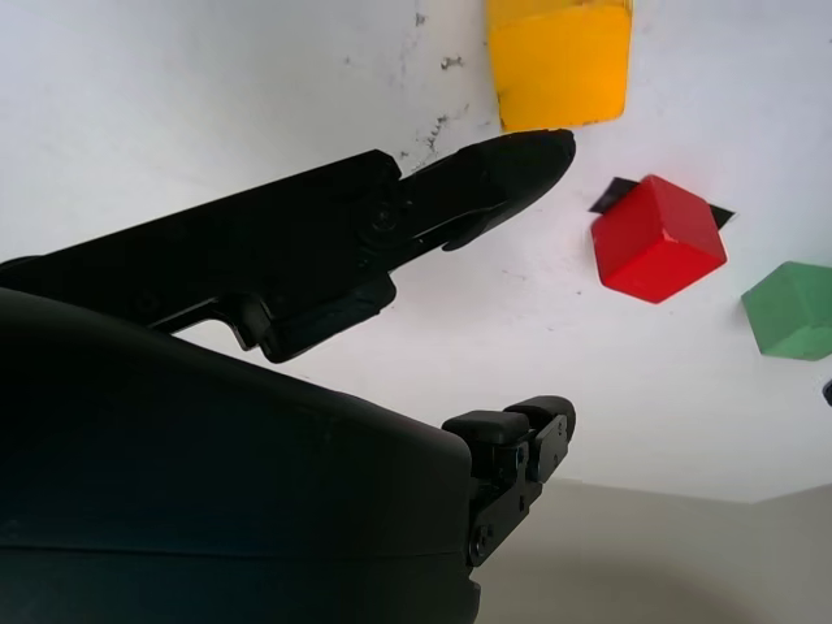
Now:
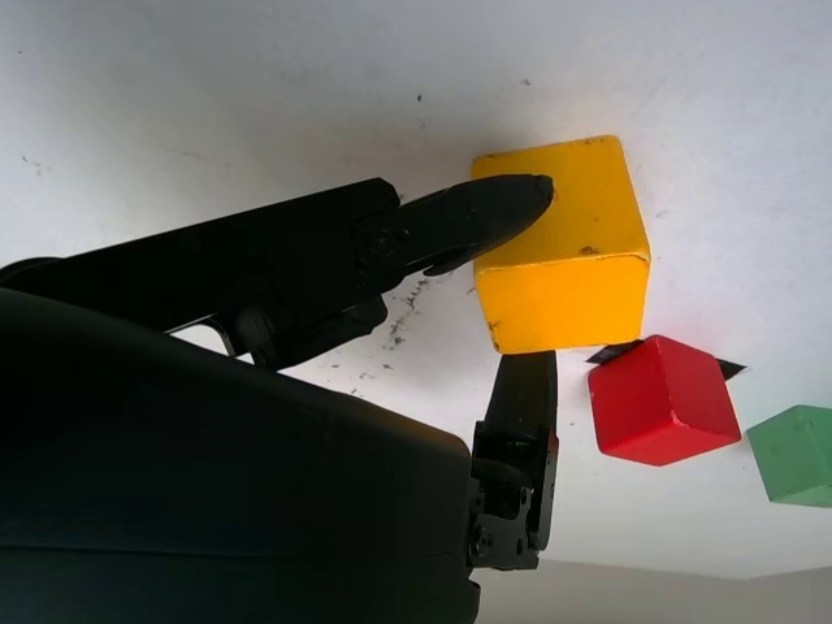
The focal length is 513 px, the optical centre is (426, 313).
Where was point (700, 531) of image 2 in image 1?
[706, 437]
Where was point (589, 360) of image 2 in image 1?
[592, 209]
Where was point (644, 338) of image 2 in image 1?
[639, 180]
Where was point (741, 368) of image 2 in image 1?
[731, 214]
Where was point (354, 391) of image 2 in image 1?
hidden
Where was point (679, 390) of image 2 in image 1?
[670, 216]
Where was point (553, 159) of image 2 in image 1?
out of view
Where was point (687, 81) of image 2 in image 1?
out of view
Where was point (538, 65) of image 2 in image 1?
out of view
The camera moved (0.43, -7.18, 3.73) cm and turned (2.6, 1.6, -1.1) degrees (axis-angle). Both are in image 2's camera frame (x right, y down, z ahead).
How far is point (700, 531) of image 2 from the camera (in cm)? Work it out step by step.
In image 1: (706, 437)
Lens distortion: small
Corrected for the turn = (706, 437) rotated by (-2.6, -1.6, 1.1) degrees = (688, 465)
Disparity in y = 465 - 531 = -66 px
Pixels from centre = 465 - 313 = 152 px
Depth = (focal length × move down - pixels from centre × move ahead) / disparity = (513 × (-7.18) - 152 × 3.73) / (-66) = (-3683.34 - 566.96) / (-66) = -4250.3 / (-66) = 64.4 cm
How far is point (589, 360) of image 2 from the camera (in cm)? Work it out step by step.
In image 1: (592, 209)
Lens distortion: small
Corrected for the turn = (592, 209) rotated by (-2.6, -1.6, 1.1) degrees = (577, 237)
Disparity in y = 237 - 360 = -123 px
Pixels from centre = 237 - 313 = -76 px
Depth = (focal length × move down - pixels from centre × move ahead) / disparity = (513 × (-7.18) - (-76) × 3.73) / (-123) = (-3683.34 - (-283.48)) / (-123) = -3399.86 / (-123) = 27.6 cm
